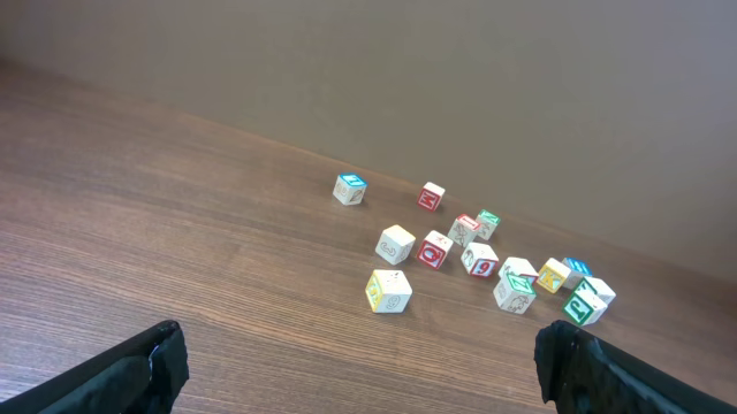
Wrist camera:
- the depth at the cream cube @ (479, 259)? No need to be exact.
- about 17 in
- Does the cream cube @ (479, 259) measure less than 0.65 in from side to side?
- no
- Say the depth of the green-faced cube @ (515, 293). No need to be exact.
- about 16 in
